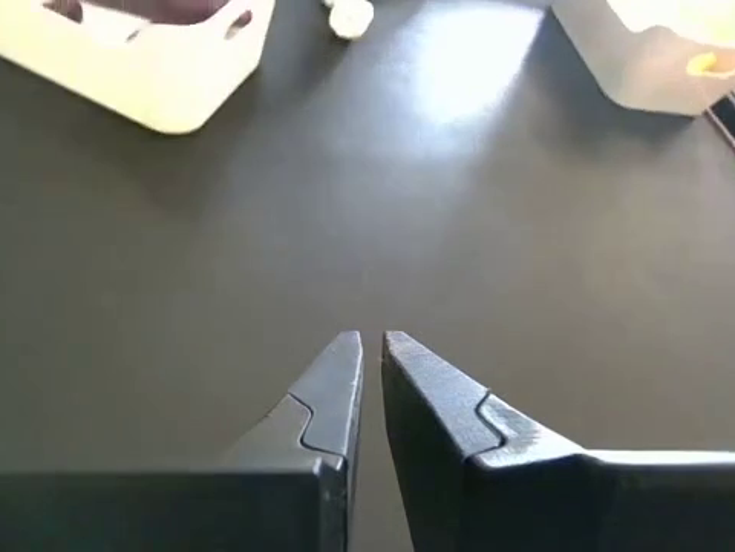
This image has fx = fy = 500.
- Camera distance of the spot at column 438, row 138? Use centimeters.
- About 40.1 centimeters.
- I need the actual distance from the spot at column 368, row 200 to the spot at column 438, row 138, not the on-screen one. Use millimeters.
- Just about 100 millimeters.
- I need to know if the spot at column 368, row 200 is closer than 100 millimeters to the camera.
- Nope.
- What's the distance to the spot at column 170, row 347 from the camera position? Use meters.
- About 0.246 meters from the camera.
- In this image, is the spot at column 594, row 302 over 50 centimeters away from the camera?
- Nope.
